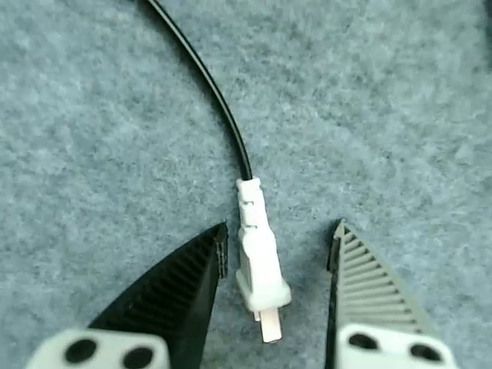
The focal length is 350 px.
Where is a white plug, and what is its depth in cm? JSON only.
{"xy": [265, 291], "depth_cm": 10.7}
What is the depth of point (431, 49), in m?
0.101
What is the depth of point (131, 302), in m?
0.089
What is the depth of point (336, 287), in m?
0.095
